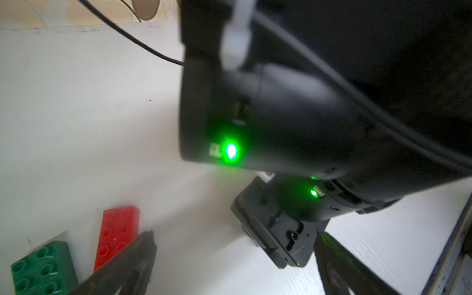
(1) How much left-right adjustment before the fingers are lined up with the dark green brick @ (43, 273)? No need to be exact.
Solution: Left 7 inches
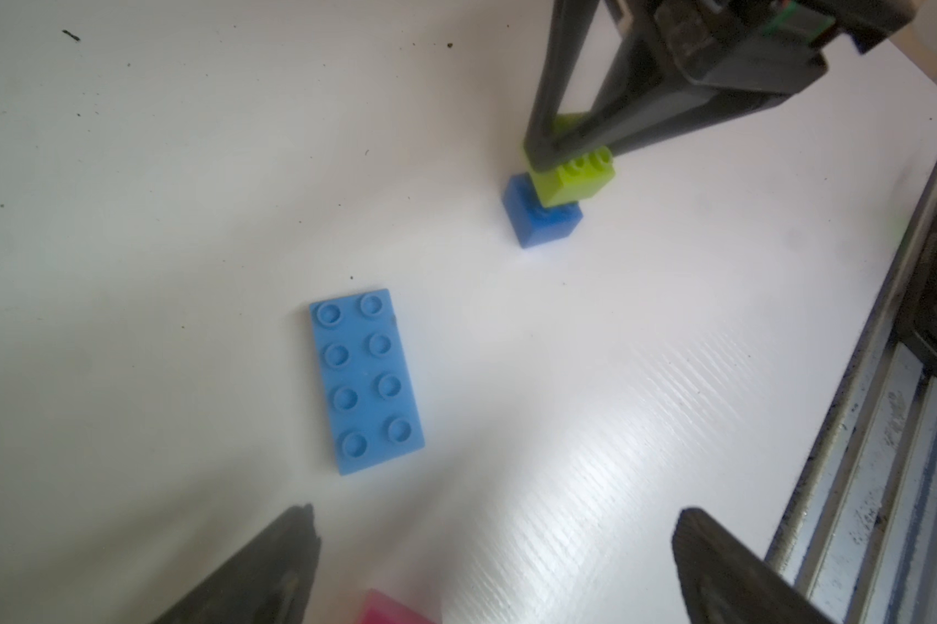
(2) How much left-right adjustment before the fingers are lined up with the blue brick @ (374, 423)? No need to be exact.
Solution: Left 2 inches
